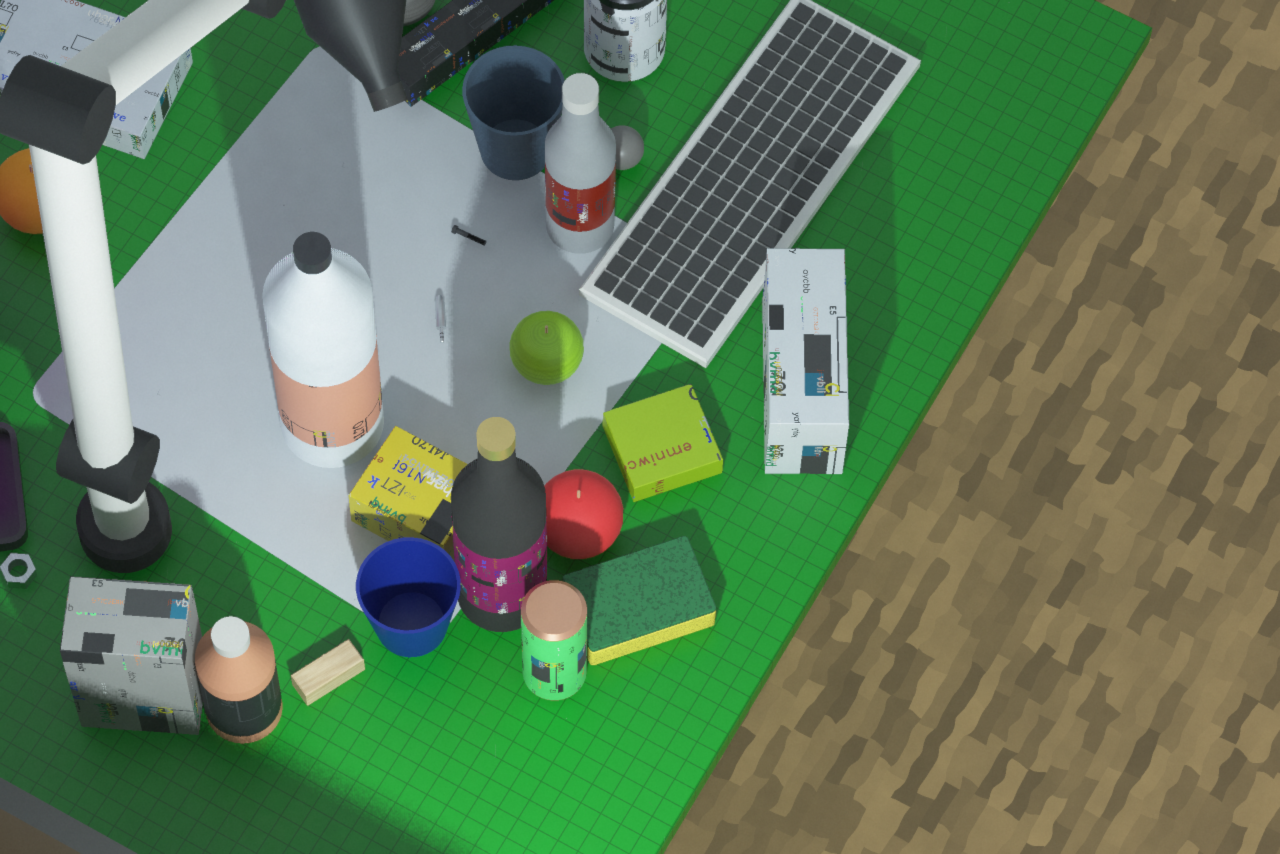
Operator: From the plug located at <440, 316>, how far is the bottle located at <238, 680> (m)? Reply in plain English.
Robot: The distance is about 0.43 m.
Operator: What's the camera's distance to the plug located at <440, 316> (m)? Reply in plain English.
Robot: About 3.59 m from the camera.
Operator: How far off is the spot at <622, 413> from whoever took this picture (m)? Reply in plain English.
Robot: It's about 3.54 m away.
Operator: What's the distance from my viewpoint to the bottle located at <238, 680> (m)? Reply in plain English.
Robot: About 3.33 m.
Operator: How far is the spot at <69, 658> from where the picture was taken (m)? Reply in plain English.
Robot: Depth: 3.30 m.
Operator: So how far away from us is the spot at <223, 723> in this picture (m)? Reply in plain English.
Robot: 3.40 m, roughly.
